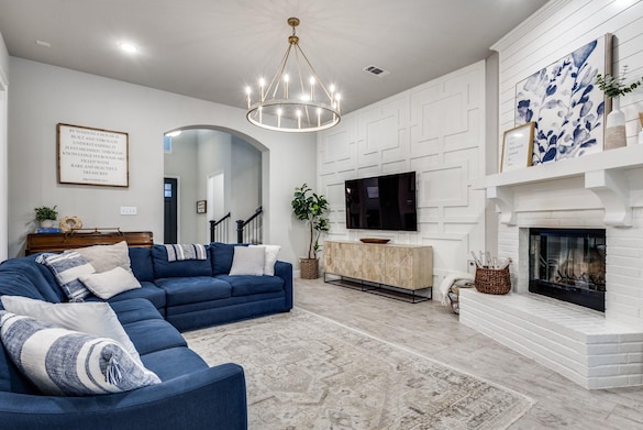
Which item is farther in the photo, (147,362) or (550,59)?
(550,59)

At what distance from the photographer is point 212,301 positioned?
138 inches

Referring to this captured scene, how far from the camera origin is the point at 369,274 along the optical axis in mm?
5111

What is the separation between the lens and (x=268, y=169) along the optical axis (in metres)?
6.30

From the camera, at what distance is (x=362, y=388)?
2194 millimetres

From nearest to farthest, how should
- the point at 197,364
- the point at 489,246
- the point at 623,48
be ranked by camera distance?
the point at 197,364 → the point at 623,48 → the point at 489,246

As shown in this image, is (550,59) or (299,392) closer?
(299,392)

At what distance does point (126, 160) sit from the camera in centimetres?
488

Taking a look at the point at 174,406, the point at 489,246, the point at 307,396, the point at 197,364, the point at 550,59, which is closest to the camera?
the point at 174,406

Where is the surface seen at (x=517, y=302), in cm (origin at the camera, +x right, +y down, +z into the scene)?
(174, 78, 305)

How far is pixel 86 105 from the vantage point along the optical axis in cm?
460

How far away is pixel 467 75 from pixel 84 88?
16.1 feet

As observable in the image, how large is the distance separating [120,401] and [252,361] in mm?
1723

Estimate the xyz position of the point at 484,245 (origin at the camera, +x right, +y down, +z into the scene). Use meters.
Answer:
(1.93, 0.37, 4.07)

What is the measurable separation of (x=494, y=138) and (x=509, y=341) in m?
2.30

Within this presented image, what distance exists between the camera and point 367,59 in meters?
4.16

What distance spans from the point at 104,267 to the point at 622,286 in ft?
13.9

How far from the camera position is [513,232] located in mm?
3490

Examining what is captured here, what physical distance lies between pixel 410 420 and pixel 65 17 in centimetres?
442

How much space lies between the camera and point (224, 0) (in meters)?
3.05

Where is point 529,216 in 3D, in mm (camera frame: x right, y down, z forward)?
(2005, 12, 3320)

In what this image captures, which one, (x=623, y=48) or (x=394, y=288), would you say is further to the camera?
(x=394, y=288)

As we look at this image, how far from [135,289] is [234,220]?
4.17m
